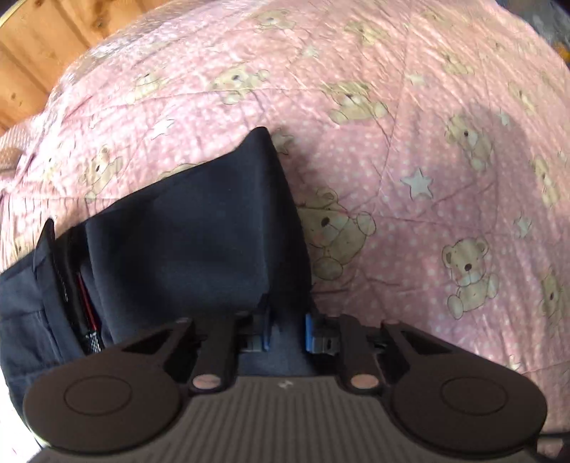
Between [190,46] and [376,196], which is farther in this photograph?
[190,46]

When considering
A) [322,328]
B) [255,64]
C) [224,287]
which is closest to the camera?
[322,328]

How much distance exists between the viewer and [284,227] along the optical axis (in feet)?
0.559

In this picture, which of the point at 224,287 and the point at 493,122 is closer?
the point at 224,287

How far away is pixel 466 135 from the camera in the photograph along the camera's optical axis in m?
0.204

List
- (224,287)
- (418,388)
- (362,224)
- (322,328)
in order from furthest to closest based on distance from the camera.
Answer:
(362,224) > (224,287) > (322,328) > (418,388)

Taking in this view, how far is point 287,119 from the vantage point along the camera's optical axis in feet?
0.721

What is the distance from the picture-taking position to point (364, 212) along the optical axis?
19.4 centimetres

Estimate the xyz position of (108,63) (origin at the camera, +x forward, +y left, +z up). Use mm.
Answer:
(232, 237, 239)

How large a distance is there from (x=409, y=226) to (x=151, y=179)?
224mm

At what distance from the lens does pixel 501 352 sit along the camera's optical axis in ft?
0.510

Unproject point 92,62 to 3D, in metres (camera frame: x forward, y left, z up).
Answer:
(0.221, 0.261, 0.244)

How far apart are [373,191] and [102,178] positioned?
264mm

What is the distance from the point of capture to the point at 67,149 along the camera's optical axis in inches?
9.64

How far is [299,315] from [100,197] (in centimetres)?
22.7

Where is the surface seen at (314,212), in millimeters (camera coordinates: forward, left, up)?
(197, -20, 24)

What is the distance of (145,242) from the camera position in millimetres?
175

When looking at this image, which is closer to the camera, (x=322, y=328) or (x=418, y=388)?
(x=418, y=388)

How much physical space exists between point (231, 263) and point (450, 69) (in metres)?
0.332

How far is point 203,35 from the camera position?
0.258 metres

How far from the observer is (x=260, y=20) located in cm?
26.4

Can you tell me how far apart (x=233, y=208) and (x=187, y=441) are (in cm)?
15.4

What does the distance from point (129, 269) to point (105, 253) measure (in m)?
0.026
